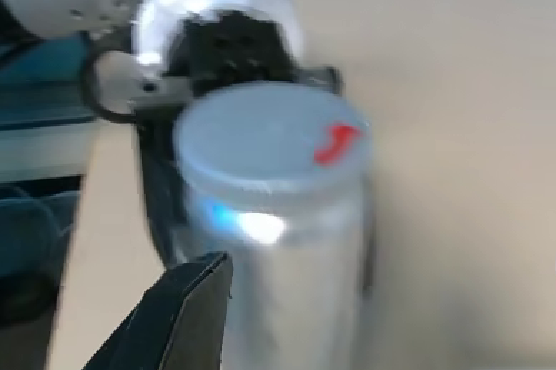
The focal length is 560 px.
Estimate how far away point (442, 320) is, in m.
0.304
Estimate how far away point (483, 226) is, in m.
0.350
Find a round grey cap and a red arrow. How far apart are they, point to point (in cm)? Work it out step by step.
Round grey cap: at (256, 143), depth ≈ 13.8 cm
Red arrow: at (342, 133), depth ≈ 14.2 cm
Gap in the image plane ≈ 2.1 cm
Depth gap = 14.2 - 13.8 = 0.4 cm
Distance = √(gap in the image plane² + depth gap²) = √(2.1² + 0.4²) = 2.1 cm
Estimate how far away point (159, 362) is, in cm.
8.6
